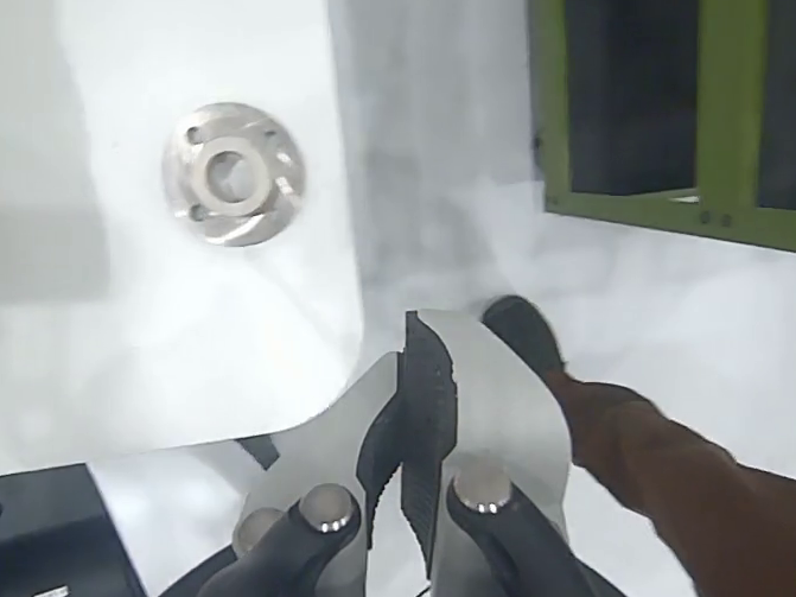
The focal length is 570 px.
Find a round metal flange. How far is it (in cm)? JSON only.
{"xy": [235, 176], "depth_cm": 23.3}
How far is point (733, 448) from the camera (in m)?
1.109
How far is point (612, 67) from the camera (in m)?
0.707
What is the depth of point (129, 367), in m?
0.252
